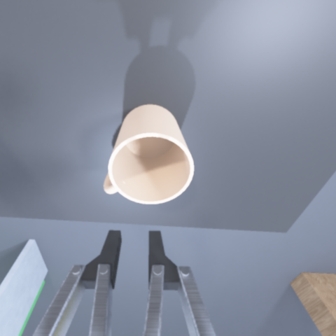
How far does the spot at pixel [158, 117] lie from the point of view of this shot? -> 7.9 inches.
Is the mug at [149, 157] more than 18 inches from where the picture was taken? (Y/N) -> N.
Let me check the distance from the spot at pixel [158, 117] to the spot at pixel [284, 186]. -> 11.3 inches.
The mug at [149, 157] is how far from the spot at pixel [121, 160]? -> 2.7 inches.
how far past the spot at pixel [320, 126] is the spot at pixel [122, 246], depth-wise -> 47.3 inches.
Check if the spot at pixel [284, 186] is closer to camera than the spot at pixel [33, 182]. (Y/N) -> N.
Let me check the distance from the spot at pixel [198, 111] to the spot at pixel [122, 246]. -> 59.9 inches.
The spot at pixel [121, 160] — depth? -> 8.9 inches.
